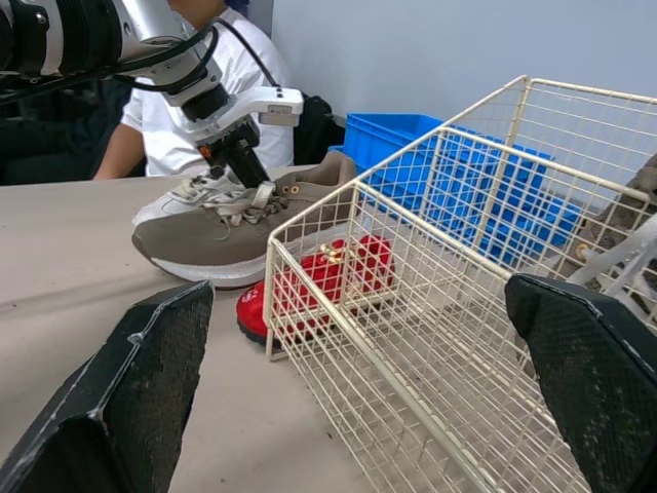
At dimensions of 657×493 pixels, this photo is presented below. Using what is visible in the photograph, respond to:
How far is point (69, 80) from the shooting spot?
287 mm

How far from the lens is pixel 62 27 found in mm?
254

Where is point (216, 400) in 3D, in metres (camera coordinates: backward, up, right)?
(-0.277, -0.104, -0.078)

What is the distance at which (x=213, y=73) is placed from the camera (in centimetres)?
35.9

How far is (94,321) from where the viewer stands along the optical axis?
330 mm

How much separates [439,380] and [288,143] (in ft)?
2.13

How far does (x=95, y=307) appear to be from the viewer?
1.134 feet

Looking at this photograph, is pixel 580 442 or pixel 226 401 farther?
pixel 226 401

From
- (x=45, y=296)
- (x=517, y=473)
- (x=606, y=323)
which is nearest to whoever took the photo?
(x=606, y=323)

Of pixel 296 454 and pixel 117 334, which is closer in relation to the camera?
pixel 117 334

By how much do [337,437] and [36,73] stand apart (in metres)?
0.32

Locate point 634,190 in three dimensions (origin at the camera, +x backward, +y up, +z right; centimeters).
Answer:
(-18.8, 2.9, 14.9)

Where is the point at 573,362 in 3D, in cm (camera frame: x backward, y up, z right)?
(-7.4, -2.1, 4.7)

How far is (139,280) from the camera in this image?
15.27 inches

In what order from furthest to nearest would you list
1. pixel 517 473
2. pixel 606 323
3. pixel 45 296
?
pixel 45 296
pixel 517 473
pixel 606 323

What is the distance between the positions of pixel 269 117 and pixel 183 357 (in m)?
0.34

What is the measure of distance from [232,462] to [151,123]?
0.86 m

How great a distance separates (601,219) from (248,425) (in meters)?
0.24

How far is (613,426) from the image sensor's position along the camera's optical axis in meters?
0.07

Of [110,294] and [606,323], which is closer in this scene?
[606,323]

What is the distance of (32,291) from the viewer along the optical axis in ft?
1.16

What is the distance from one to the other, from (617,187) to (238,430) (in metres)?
0.26

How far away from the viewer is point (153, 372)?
6.8 centimetres
